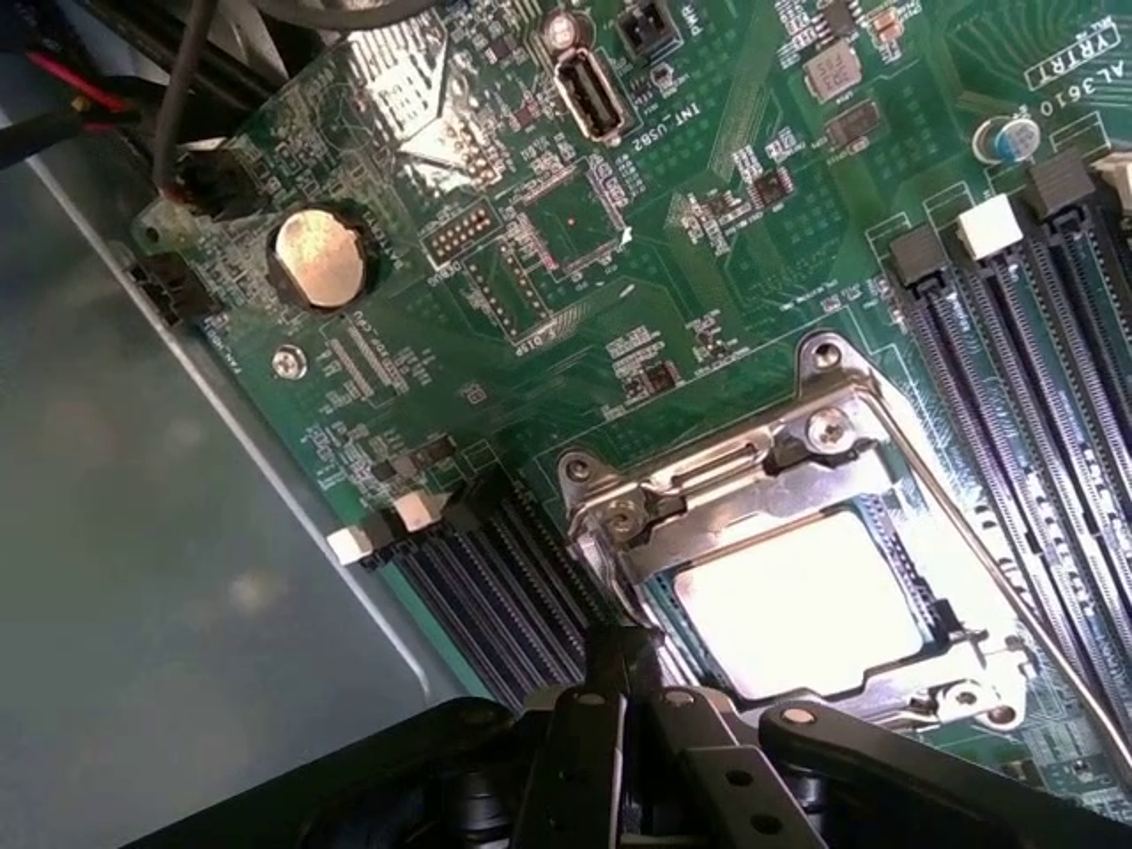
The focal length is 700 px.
If the coin battery at (322,260) and the cpu traded places in a tray, with the coin battery at (322,260) moving to where the cpu is, which way in the image would the coin battery at (322,260) move, left or right?
=> right
To separate the coin battery at (322,260) from the cpu by inserting the gripper between them, on which side of the coin battery at (322,260) does it enter in the image, right or left?
=> right
